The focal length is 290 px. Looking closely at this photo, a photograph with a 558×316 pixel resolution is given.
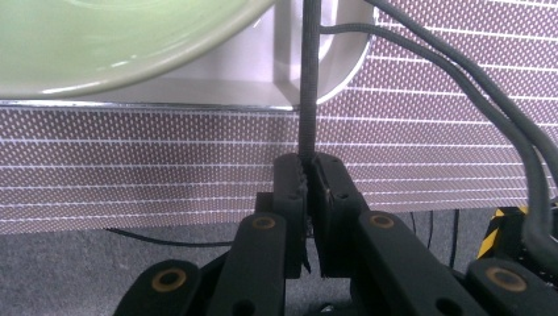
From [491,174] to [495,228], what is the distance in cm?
116.8

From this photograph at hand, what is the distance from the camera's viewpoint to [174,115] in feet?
0.370

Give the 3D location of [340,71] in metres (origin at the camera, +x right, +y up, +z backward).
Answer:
(0.021, 0.030, -0.098)

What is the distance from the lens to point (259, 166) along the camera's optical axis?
13.4 cm

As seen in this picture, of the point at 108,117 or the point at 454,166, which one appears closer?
the point at 108,117

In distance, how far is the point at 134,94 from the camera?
0.311ft

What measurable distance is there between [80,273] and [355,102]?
0.995 m

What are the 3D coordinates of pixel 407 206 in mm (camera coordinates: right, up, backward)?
(80, -30, -178)

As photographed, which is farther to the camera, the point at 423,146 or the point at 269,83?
the point at 423,146

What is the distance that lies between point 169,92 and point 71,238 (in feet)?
2.984

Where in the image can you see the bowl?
(99,40)

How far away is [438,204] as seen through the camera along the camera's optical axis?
18.4 centimetres

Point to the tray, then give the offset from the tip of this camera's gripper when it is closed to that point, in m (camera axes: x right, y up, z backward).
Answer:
(198,82), offset (-0.038, 0.035, 0.007)

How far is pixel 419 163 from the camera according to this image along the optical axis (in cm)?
14.7

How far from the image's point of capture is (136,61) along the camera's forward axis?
0.145 ft

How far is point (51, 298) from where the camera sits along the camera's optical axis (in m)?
0.833

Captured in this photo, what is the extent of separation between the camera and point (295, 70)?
11.1cm

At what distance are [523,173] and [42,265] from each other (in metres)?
1.064

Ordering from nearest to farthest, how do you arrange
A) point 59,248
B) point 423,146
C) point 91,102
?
1. point 91,102
2. point 423,146
3. point 59,248

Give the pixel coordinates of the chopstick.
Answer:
(309, 79)
